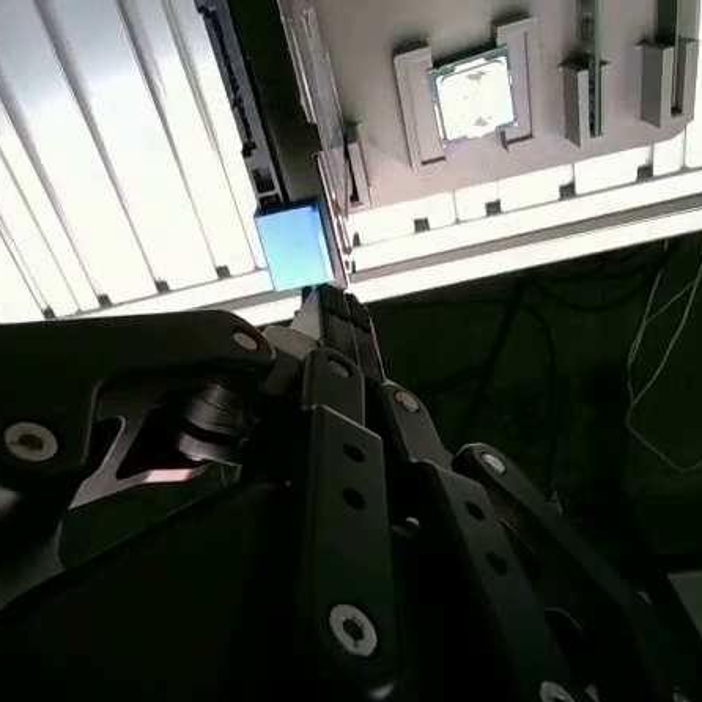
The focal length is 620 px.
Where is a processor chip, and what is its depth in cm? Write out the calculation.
Location: (472, 93)
Opposite edges: (467, 60), (480, 136)
Size in pixels = √((480 - 467)² + (136 - 60)²) = 77 px
True size ≈ 3.5 cm
Depth = focal length × true size / size in pixels = 620 × 3.5 / 77 = 28.2 cm
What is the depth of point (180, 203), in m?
0.355
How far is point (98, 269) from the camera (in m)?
0.381
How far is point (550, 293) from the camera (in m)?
1.264
